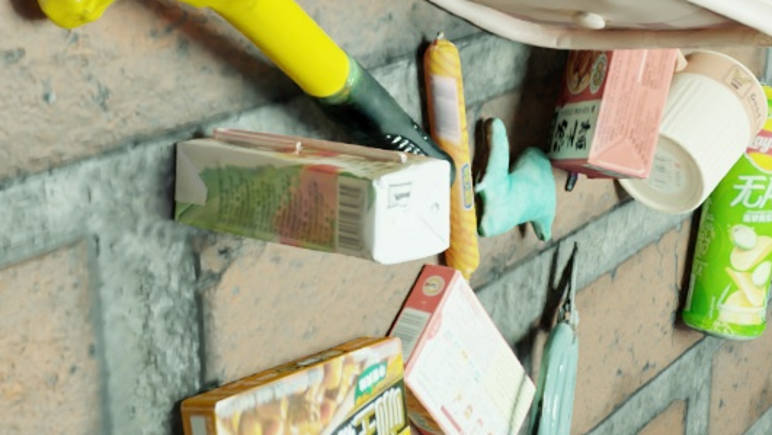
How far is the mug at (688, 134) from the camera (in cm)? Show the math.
Edge pixels: (739, 61), (660, 212)
Actual size ≈ 12.8 cm
Size in the image = sqrt((739 - 660)^2 + (212 - 61)^2) = 170 px
Focal length ≈ 1330 px
Distance = focal length * actual size / size in the image = 1330 * 12.8 / 170 = 100.1 cm
